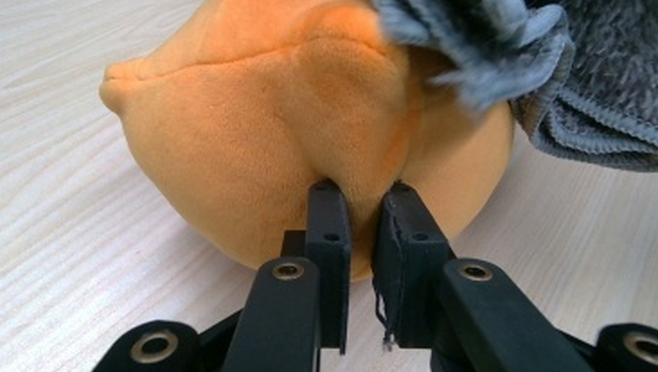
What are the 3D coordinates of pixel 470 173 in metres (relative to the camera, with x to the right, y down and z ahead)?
(0.042, -0.004, 0.117)

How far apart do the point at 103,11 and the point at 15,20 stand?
0.174ft

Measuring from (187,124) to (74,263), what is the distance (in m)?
0.10

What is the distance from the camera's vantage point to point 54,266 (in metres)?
0.16

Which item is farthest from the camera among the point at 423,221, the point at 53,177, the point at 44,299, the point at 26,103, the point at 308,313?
the point at 26,103

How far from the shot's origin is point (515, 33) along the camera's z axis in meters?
0.10

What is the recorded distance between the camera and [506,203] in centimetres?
21.7

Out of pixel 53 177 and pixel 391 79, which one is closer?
pixel 391 79

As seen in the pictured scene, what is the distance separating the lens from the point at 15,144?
0.643 feet

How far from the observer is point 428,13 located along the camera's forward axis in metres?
0.10

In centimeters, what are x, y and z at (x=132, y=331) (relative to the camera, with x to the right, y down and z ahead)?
(-3.1, 2.3, 6.0)

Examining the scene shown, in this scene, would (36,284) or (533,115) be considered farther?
(36,284)

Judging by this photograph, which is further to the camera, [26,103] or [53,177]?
[26,103]

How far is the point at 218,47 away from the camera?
0.10 m

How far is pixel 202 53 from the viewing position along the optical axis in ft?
0.33

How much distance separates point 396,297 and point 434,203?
46 millimetres

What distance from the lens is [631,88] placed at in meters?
0.12

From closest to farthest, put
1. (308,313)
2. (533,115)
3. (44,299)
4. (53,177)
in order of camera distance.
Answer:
1. (308,313)
2. (533,115)
3. (44,299)
4. (53,177)

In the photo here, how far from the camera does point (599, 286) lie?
0.19m

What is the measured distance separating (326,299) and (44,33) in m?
0.28

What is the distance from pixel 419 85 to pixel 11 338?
0.17m

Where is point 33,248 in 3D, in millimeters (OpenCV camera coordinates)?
(-127, 27, 165)

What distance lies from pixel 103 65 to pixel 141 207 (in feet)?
0.37
